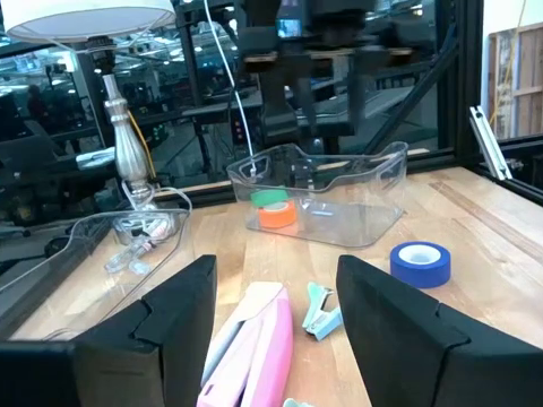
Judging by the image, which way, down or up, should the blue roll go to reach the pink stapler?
down
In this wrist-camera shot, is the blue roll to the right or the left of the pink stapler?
right
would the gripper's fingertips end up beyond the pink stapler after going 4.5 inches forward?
No.
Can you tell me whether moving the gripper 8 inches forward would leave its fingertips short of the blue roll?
Yes.
